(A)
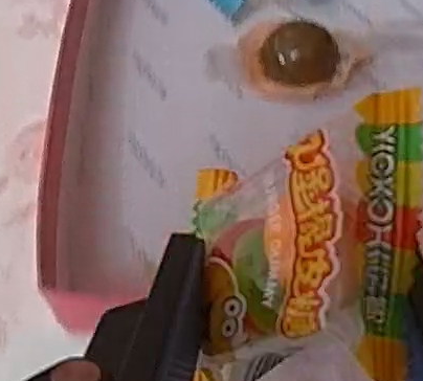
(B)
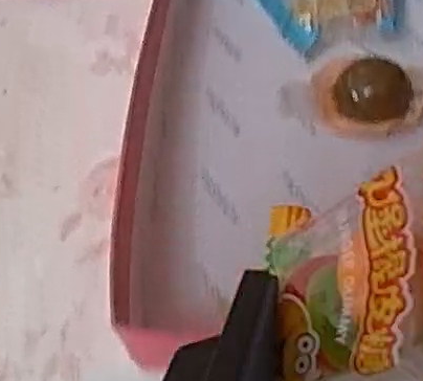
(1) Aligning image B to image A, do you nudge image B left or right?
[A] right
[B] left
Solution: B
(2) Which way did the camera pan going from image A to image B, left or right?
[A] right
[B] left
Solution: B
